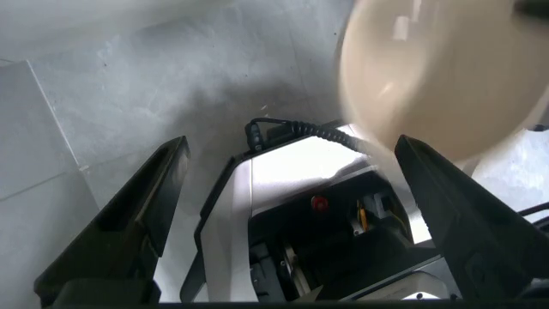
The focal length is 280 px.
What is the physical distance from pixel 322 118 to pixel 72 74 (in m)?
0.565

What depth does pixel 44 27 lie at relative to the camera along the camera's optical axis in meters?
0.353

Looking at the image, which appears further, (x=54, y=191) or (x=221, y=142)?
(x=221, y=142)

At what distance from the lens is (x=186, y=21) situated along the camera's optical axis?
1.940 feet

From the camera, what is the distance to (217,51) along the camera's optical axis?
24.40 inches

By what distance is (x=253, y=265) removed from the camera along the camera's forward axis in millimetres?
517

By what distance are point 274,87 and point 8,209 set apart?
0.531m

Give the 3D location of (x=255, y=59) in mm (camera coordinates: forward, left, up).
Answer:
(640, 44, 226)

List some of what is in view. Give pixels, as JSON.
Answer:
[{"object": "bowl", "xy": [437, 77]}]

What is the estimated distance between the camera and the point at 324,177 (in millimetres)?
502

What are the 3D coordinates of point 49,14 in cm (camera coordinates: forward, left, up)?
(32.5, 26.7, 17.1)

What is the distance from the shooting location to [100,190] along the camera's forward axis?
649 millimetres

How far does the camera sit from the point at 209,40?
2.010 feet

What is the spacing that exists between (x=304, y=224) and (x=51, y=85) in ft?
1.937

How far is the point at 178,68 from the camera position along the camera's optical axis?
2.012 feet

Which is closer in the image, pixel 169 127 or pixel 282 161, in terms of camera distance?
pixel 282 161

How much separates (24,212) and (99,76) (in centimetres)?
30.3

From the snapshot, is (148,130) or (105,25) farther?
(148,130)
